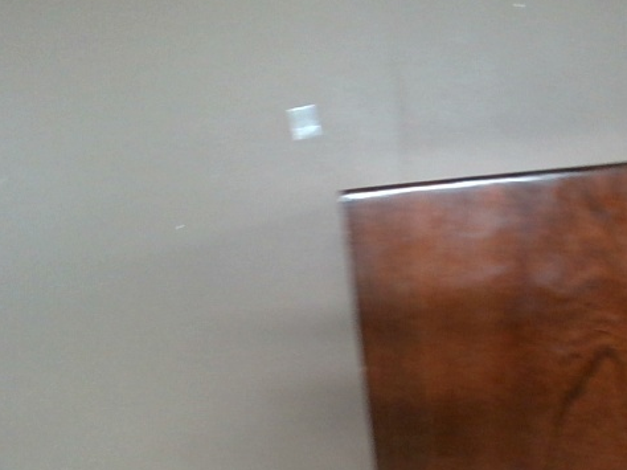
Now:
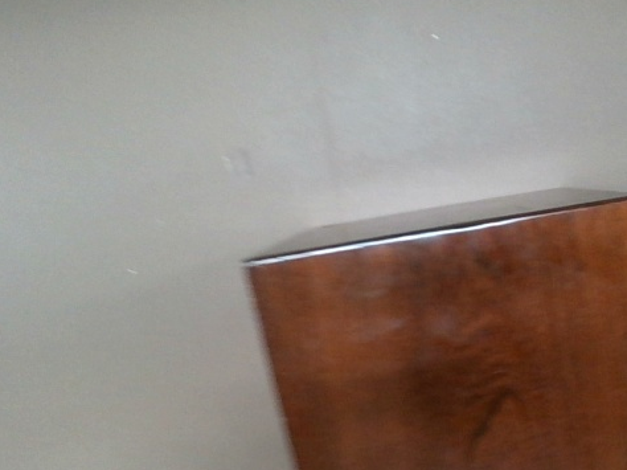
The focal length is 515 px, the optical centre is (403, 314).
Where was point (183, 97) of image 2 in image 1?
[253, 48]
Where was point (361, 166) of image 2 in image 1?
[431, 132]
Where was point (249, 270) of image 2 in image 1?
[346, 202]
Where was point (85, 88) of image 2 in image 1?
[152, 31]
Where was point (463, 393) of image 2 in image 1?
[560, 351]
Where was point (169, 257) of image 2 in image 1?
[221, 214]
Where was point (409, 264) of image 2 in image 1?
[518, 205]
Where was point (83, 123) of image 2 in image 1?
[146, 68]
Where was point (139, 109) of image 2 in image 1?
[206, 57]
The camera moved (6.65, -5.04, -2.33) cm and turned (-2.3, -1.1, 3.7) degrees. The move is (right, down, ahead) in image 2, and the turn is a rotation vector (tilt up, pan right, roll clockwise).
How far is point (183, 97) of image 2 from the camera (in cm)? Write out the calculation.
Match in image 1: (253, 48)
Lens distortion: small
Without the rotation = (253, 48) rotated by (2.3, 1.1, -3.7) degrees = (243, 33)
Disparity in y = 33 − 97 = -64 px
Pixels from centre = 33 − 314 = -281 px
Depth = (focal length × move down − pixels from centre × move ahead) / disparity = (515 × (-5.04) − (-281) × (-2.33)) / (-64) = (-2595.6 − 654.73) / (-64) = -3250.33 / (-64) = 50.8 cm
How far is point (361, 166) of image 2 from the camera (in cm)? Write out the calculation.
Match in image 1: (431, 132)
Lens distortion: small
Without the rotation = (431, 132) rotated by (2.3, 1.1, -3.7) degrees = (429, 106)
Disparity in x = 429 − 361 = 68 px
Pixels from centre = 429 − 403 = 26 px
Depth = (focal length × move right − pixels from centre × move ahead) / disparity = (515 × 6.65 − 26 × (-2.33)) / 68 = (3424.75 − (-60.58)) / 68 = 3485.33 / 68 = 51.3 cm
